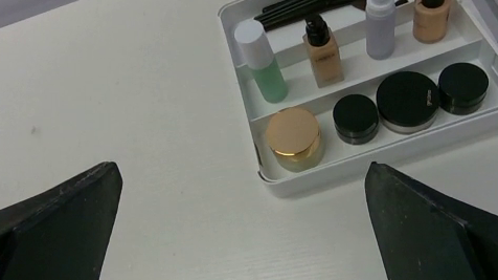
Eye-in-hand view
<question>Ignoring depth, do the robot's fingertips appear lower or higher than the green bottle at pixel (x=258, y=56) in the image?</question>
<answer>lower</answer>
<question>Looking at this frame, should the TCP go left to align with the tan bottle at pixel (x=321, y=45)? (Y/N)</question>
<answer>N</answer>
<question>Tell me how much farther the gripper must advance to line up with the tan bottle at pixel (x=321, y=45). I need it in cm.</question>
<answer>25.2 centimeters</answer>
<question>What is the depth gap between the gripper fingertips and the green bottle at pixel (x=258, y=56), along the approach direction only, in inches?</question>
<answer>9.2 inches</answer>
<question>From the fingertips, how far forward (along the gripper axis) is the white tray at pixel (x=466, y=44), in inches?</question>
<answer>9.9 inches</answer>
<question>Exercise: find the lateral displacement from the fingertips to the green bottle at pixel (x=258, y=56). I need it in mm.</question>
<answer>right 17 millimeters</answer>
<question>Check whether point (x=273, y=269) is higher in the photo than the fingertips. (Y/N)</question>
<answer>N</answer>
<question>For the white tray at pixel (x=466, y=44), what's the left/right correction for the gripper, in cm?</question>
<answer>right 23.4 centimeters</answer>
